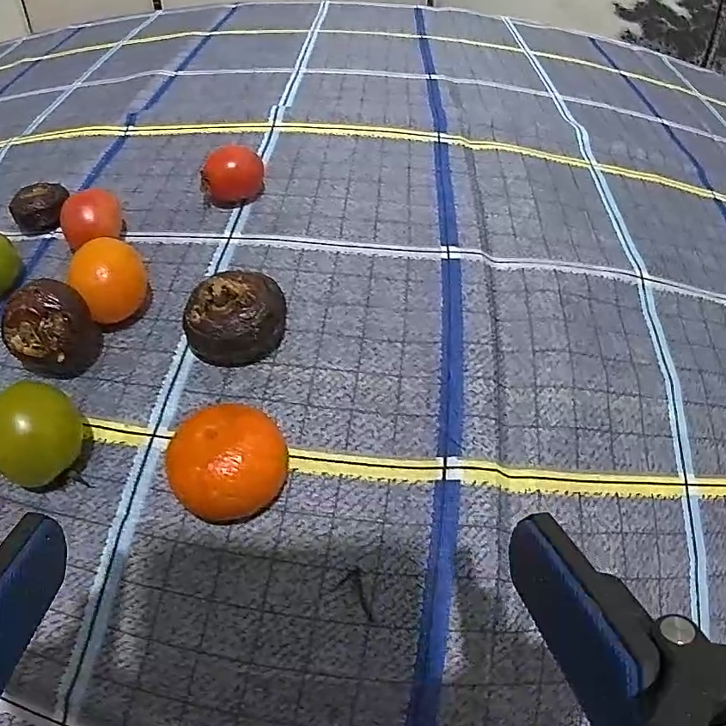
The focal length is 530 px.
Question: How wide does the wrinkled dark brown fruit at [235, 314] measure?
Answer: approx. 1.5 inches

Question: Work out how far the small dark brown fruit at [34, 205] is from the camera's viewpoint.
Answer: approx. 9.9 inches

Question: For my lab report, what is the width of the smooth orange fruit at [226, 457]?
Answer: approx. 1.5 inches

